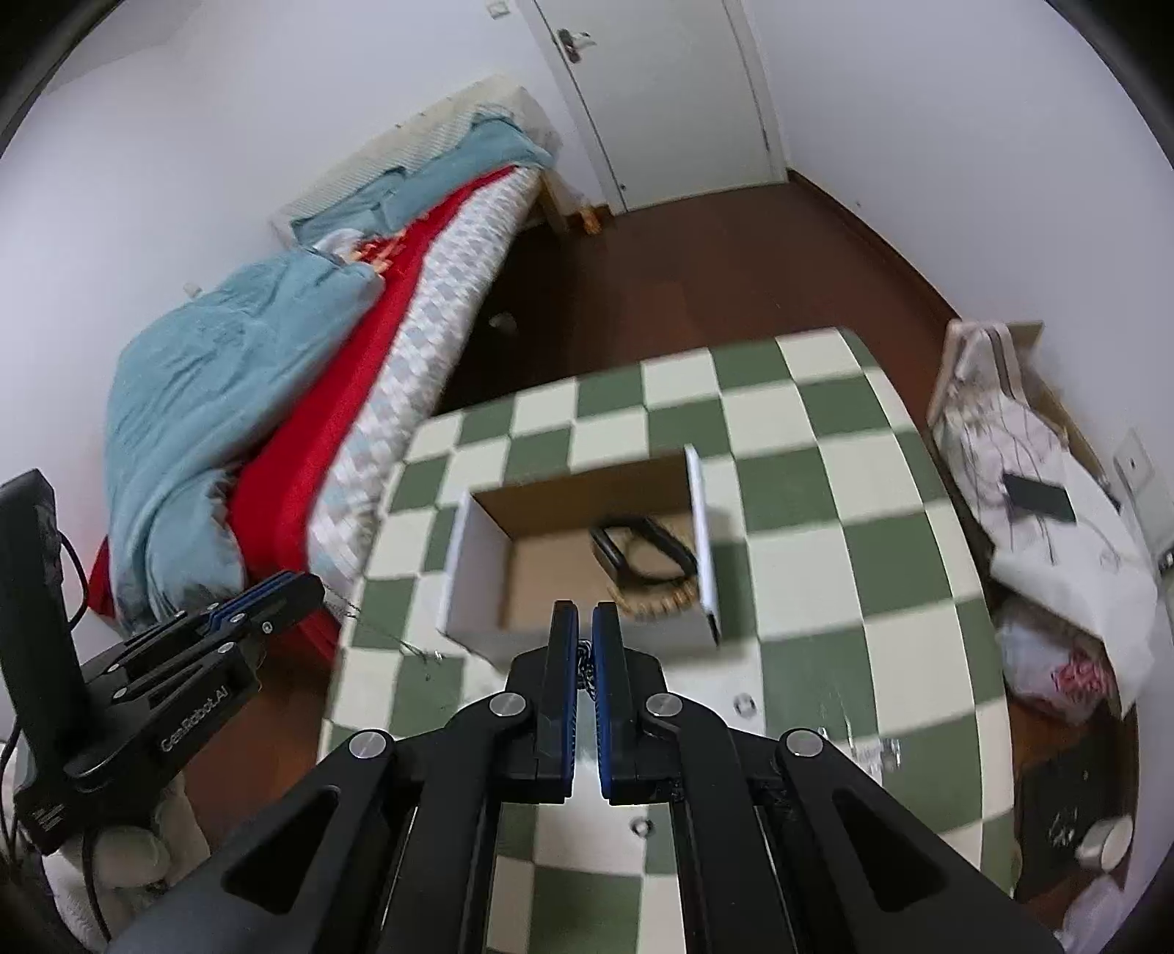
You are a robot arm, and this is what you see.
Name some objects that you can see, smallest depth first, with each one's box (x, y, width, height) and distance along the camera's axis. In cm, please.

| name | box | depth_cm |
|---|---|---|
| black headband | [590, 516, 107, 74] | 31.2 |
| cardboard box | [437, 447, 283, 222] | 39.4 |
| blue blanket | [291, 118, 262, 127] | 158.6 |

